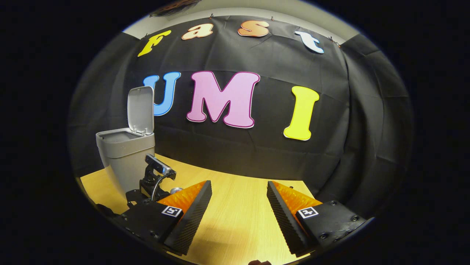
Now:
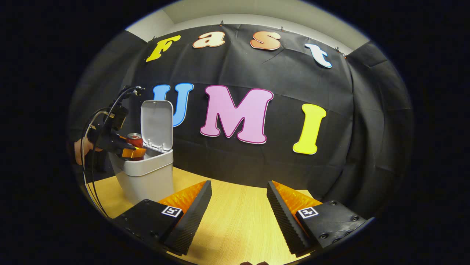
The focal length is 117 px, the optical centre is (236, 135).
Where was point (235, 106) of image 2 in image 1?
[221, 89]
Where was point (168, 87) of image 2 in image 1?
[157, 77]
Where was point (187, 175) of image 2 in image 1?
[175, 164]
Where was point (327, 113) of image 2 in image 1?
[320, 96]
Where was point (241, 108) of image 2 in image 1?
[226, 91]
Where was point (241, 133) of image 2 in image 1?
[227, 117]
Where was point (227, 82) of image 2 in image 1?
[213, 67]
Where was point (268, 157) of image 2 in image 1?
[257, 143]
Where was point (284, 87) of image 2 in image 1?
[272, 70]
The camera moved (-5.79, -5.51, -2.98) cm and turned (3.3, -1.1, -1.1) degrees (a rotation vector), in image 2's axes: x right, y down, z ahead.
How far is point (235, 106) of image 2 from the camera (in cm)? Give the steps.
In image 1: (221, 89)
Lens distortion: too large to triangulate
Estimated depth ~ 59.0 cm
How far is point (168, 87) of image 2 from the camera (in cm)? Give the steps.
In image 1: (157, 77)
Lens distortion: too large to triangulate
Estimated depth ~ 61.3 cm
